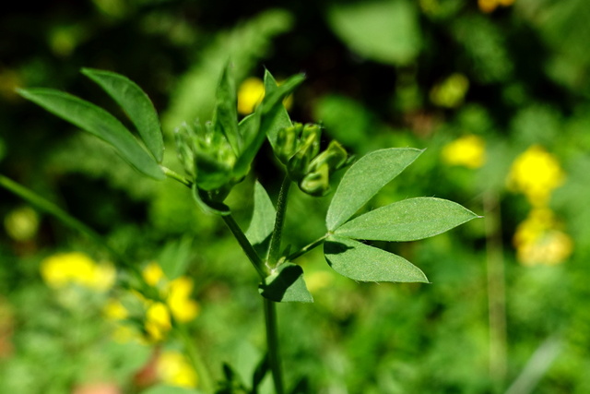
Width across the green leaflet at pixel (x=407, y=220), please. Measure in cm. 0.5 centimeters
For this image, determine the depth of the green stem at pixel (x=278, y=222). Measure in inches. 4.4 inches
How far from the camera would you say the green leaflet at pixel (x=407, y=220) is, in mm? 110 millimeters
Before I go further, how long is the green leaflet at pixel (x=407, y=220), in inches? 0.7 inches
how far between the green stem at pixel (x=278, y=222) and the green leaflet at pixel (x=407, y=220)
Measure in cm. 1.7 centimeters
